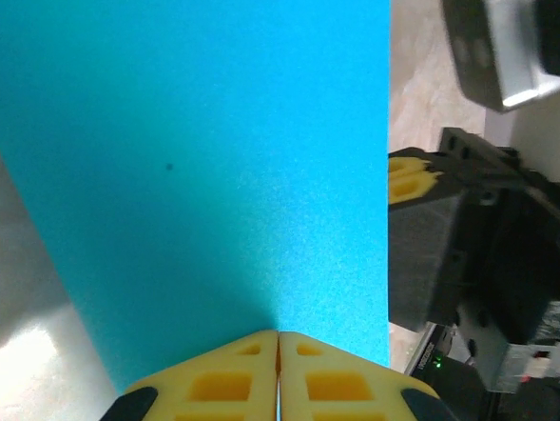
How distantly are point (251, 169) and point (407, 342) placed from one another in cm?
35.3

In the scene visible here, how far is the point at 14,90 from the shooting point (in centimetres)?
7.4

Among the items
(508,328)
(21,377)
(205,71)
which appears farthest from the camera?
(508,328)

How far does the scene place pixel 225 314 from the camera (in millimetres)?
92

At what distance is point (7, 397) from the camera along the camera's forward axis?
0.300 ft

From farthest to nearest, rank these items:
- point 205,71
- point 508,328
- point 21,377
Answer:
point 508,328 → point 21,377 → point 205,71

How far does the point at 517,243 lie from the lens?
0.421ft

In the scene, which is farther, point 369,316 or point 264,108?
point 369,316

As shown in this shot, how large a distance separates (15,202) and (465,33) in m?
0.146

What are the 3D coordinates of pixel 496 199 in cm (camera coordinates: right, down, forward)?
(7.4, -0.4, 12.8)

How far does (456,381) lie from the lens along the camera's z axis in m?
0.405

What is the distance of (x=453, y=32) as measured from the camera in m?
0.138

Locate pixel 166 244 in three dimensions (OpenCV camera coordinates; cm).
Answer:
(-2.5, 0.8, 8.3)

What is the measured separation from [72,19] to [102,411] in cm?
10.8

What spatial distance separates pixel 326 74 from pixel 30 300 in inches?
3.53

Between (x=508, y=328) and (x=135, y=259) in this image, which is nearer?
(x=135, y=259)

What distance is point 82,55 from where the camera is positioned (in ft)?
0.242

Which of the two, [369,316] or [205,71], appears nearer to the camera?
[205,71]

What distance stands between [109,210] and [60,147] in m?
0.015

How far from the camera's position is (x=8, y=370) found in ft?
0.297

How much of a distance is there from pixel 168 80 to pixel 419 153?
12.2cm

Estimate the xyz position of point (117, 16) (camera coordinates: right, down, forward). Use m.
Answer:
(-0.032, -0.038, 0.072)

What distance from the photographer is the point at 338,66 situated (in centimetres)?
7.9
